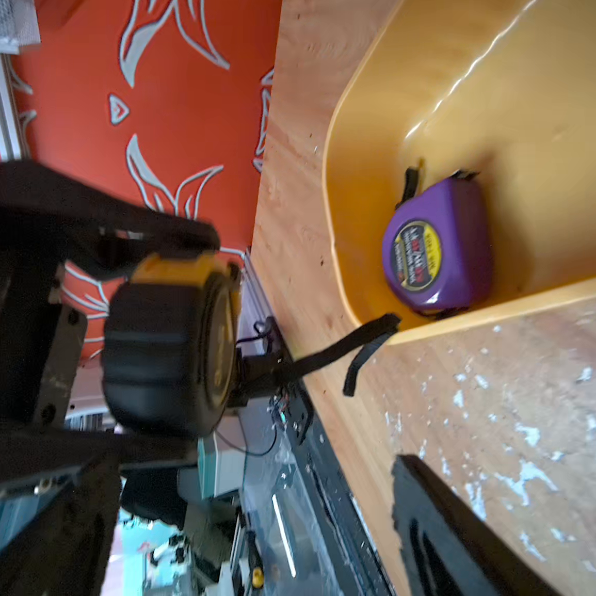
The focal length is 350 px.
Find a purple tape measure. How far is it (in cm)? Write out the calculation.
Pixel: (437, 244)
Edges: (384, 240), (490, 246)
Size in the image = √((490 − 384)² + (246 − 240)²) = 106 px
True size ≈ 6.4 cm
Depth = focal length × true size ÷ size in the image = 350 × 6.4 ÷ 106 = 21.1 cm
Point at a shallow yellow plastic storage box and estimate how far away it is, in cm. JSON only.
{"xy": [527, 81], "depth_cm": 18.5}
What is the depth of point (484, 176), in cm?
21.1
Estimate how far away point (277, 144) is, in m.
0.566
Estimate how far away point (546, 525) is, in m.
0.181
